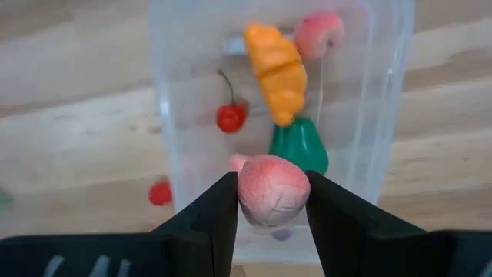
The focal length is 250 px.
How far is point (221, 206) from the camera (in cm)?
7.2
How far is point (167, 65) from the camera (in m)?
0.213
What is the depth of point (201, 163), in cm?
24.8
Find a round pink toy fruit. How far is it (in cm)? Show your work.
Position in the image: (318, 31)
Edge pixels: (296, 45), (342, 22)
Size in the image = sqrt((342 - 296)^2 + (45 - 22)^2) = 51 px
Physical size: about 3.3 cm
Distance = focal length * physical size / size in the image = 250 * 3.3 / 51 = 16.2 cm
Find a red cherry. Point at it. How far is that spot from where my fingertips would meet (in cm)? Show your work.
Where the fingertips would meet: pixel (275, 181), depth: about 10.9 cm
Red cherry: pixel (231, 112), depth: about 19.8 cm
Forward = object depth - fingertip depth = 19.8 - 10.9 = 8.9 cm
Right of the fingertips: about -2.6 cm
Down from the fingertips: about -3.9 cm
Distance = sqrt(forward^2 + right^2 + down^2) = sqrt(8.9^2 + (-2.6)^2 + (-3.9)^2) = 10.1 cm
